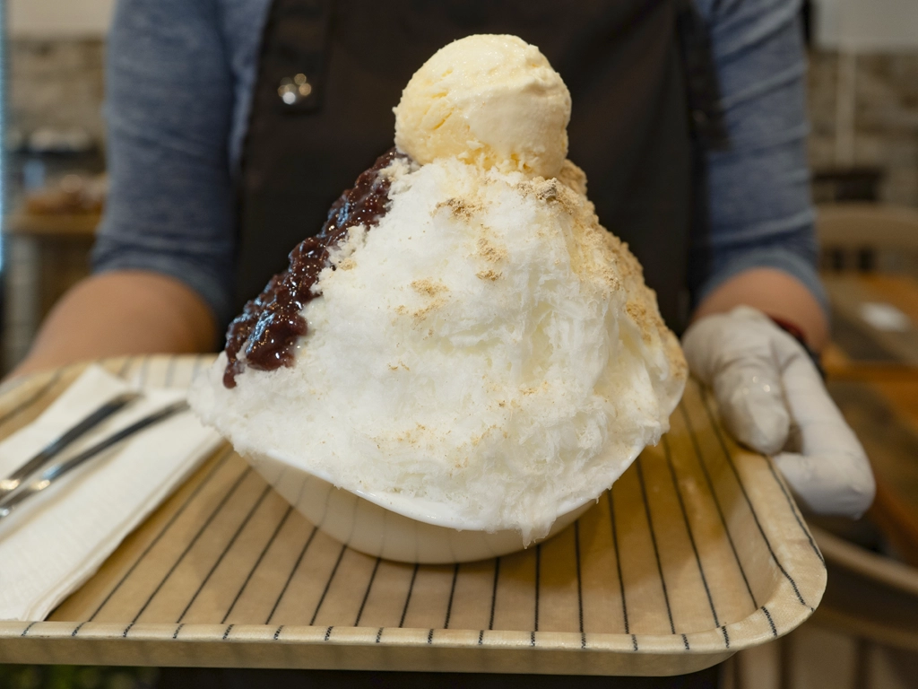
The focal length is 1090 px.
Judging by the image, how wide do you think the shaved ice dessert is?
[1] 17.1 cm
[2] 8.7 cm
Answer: [1] 17.1 cm
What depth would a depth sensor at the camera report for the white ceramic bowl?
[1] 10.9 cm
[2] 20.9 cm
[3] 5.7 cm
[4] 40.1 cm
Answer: [4] 40.1 cm
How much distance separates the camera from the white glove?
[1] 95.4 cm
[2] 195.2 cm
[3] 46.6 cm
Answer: [3] 46.6 cm
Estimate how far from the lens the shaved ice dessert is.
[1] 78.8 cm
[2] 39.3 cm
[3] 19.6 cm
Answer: [2] 39.3 cm
